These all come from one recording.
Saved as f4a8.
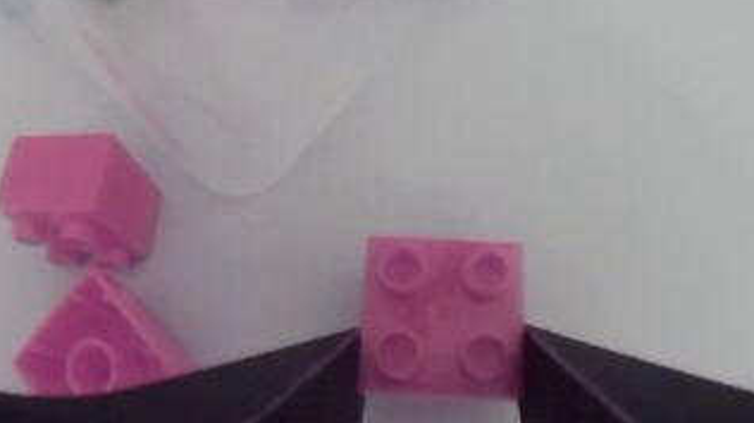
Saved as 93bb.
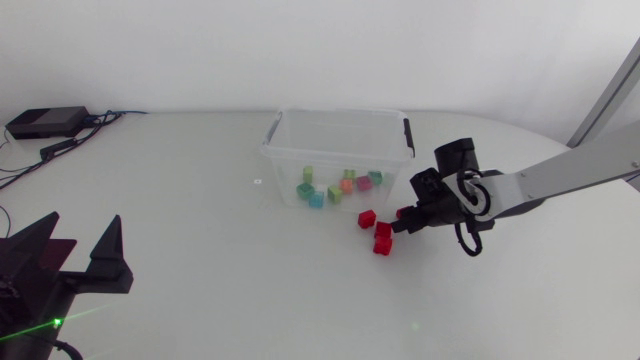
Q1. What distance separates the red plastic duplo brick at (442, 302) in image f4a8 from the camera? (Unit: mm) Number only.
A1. 101

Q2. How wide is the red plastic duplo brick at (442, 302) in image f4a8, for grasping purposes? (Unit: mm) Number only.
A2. 30

